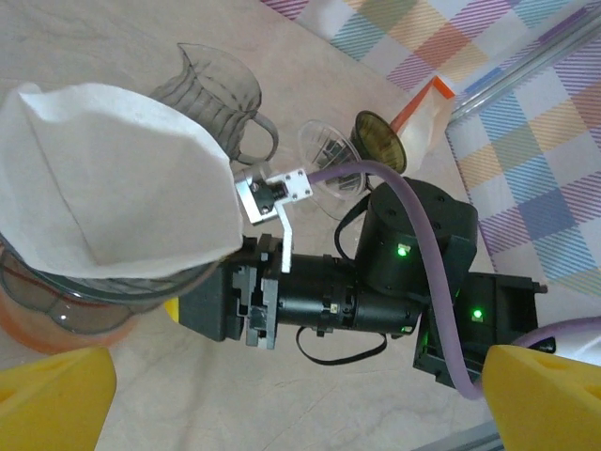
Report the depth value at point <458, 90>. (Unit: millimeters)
912 mm.
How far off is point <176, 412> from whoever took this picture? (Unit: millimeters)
296 mm.
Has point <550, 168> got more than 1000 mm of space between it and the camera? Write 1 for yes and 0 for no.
0
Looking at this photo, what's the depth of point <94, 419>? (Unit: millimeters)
85 mm.
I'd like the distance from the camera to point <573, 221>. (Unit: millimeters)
737 mm.
